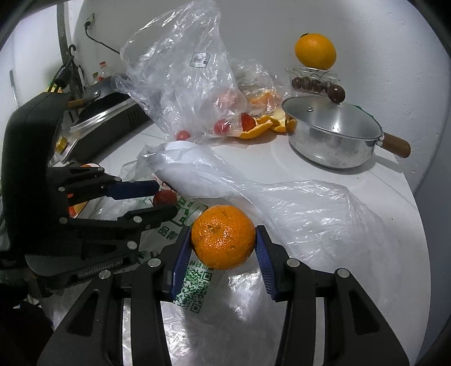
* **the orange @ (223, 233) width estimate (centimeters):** 4
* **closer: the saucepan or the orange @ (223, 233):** orange
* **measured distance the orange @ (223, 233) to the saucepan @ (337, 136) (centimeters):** 18
